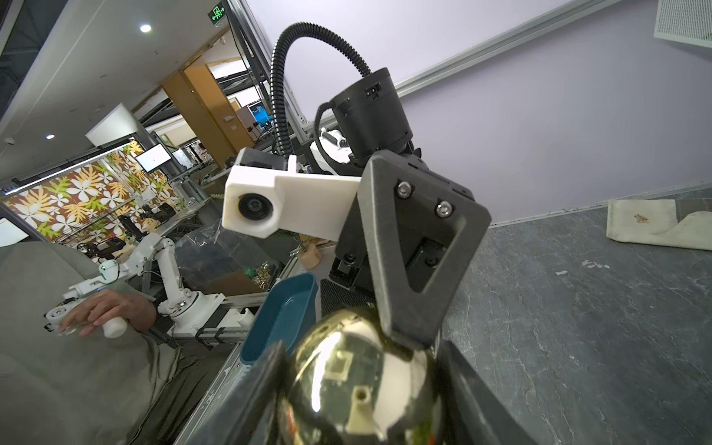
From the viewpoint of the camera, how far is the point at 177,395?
0.77 m

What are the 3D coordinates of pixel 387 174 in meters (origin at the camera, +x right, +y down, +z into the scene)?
(0.013, -0.017, 0.110)

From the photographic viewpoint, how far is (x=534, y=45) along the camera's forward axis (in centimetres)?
48.6

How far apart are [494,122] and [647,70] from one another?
25.7 centimetres

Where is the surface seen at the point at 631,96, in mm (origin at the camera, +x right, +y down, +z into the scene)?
(533, -218, 485)

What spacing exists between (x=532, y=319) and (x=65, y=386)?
112.5 cm

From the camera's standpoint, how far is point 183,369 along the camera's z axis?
0.85 m

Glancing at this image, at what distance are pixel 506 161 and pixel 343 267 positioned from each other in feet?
1.97

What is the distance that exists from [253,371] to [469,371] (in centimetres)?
6.8

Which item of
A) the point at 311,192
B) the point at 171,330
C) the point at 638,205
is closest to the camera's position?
the point at 311,192

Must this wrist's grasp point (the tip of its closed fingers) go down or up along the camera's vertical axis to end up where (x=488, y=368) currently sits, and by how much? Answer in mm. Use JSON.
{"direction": "down", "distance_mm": 183}

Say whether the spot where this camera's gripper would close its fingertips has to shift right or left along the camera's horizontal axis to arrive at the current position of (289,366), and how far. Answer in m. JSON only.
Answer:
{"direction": "left", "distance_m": 0.023}

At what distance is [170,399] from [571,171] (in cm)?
126.0

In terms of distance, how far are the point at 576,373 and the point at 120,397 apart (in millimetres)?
1120

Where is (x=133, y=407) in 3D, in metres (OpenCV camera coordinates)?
(-0.677, 0.536, 0.751)

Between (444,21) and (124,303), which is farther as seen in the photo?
(124,303)

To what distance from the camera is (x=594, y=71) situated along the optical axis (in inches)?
18.95

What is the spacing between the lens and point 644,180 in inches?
21.33

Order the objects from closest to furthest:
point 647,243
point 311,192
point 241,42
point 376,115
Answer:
point 311,192, point 376,115, point 647,243, point 241,42

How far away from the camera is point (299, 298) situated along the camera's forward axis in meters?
0.76

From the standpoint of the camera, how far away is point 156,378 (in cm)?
82.0

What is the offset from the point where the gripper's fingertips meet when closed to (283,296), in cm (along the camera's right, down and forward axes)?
(-23.5, 18.2, 68.6)

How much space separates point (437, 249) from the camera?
113 mm

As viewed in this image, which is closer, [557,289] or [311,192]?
[311,192]

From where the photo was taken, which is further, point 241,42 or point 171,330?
point 171,330

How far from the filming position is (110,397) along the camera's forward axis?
71.8cm

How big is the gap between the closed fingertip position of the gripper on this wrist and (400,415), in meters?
0.03
